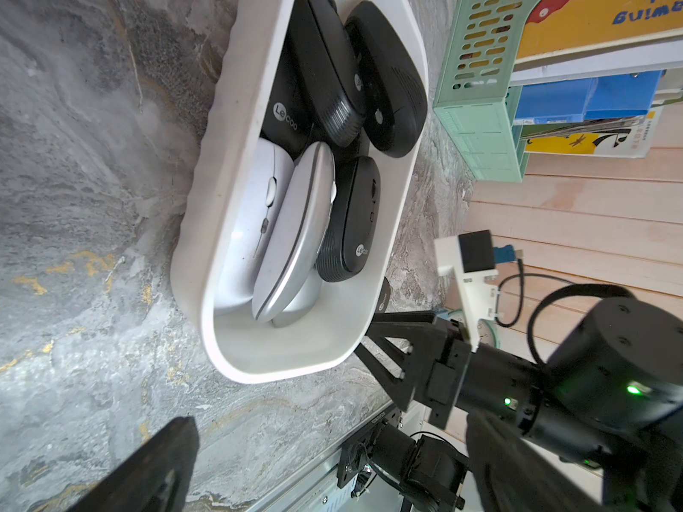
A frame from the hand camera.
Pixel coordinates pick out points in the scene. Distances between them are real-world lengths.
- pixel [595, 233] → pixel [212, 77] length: 71.3 cm
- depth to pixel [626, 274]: 55.8 cm
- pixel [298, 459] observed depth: 32.4 cm
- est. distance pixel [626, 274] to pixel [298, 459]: 65.6 cm
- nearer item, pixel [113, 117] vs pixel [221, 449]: pixel [113, 117]
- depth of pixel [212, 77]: 16.7 cm
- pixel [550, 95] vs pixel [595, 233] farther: pixel [595, 233]
